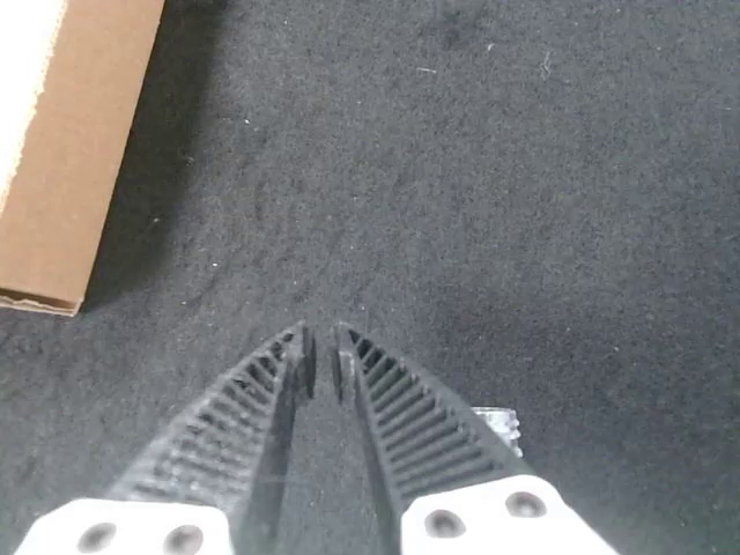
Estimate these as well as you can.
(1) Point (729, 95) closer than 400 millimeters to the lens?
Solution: yes
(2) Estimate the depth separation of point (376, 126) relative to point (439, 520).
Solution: 115 millimeters more distance.
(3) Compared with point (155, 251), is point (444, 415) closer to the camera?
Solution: yes
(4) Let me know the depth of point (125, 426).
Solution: That's 178 millimeters.
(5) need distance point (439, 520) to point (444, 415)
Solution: 24 millimeters or so.
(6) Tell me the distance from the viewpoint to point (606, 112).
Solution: It's roughly 185 millimeters from the lens.
